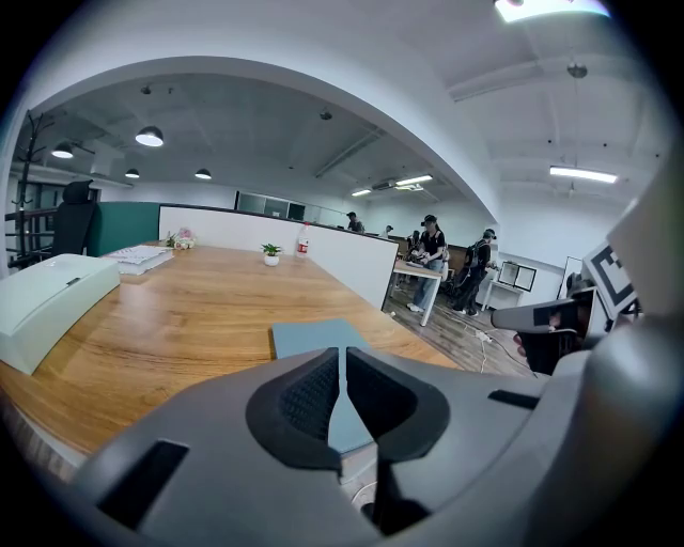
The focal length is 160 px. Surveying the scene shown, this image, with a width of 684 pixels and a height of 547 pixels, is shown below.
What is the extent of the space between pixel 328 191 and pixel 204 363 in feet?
20.766

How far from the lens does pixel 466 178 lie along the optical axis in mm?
1823

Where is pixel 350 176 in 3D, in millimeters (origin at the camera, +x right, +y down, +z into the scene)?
(353, -3371, 5353)

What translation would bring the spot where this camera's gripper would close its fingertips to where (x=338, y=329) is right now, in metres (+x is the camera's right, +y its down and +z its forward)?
(-0.012, 0.055, 0.173)

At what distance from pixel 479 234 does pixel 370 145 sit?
355.1cm

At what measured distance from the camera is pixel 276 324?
0.261m

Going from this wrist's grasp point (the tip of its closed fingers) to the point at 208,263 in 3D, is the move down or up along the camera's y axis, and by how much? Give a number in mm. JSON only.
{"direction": "up", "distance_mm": 77}

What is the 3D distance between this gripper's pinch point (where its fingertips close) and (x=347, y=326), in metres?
0.197

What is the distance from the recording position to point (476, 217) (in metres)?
3.456

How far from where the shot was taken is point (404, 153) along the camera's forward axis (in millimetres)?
3218

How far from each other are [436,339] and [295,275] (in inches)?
73.15

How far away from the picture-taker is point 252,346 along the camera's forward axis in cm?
20.4

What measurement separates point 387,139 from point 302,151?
2423 millimetres

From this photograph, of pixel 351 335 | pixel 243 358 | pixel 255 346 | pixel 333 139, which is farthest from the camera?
pixel 333 139

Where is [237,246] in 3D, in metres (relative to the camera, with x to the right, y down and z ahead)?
(-0.588, -0.136, 0.834)

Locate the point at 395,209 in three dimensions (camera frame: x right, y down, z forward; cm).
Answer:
(194.7, -210.3, 528.8)

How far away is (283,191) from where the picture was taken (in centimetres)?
504.0

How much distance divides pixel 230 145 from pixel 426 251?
570.3 centimetres

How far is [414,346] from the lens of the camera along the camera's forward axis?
0.936 ft

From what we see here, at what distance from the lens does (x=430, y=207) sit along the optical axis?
14.795 ft

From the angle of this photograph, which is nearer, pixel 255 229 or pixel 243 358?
pixel 243 358

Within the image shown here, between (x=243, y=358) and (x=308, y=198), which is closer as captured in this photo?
(x=243, y=358)

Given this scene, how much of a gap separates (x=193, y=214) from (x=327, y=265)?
0.884 metres

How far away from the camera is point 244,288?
0.381 m

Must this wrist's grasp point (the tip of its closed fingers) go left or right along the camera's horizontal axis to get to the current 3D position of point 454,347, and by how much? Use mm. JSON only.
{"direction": "right", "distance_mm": 1288}

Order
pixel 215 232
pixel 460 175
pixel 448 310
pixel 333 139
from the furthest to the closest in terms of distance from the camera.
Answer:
pixel 333 139
pixel 448 310
pixel 460 175
pixel 215 232

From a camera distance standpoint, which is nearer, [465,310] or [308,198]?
[465,310]
